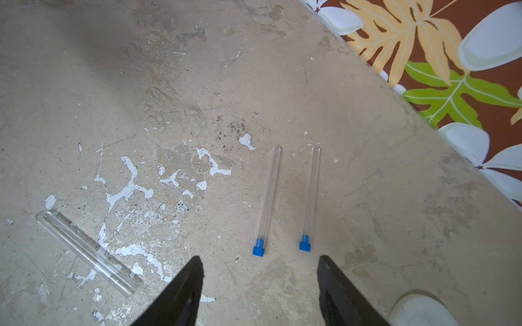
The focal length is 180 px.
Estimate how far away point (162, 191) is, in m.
0.265
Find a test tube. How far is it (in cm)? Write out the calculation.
Pixel: (258, 251)
Endpoints: (257, 255), (277, 145)
Span in the image = sqrt((277 - 257)**2 + (255 - 145)**2) = 112 px
Real span ~ 16.3 cm
Distance = focal length * real span / span in the image = 180 * 16.3 / 112 = 26.2 cm
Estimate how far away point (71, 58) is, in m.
0.294
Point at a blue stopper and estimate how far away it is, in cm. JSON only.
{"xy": [305, 246], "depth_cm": 26.7}
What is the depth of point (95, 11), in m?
0.324
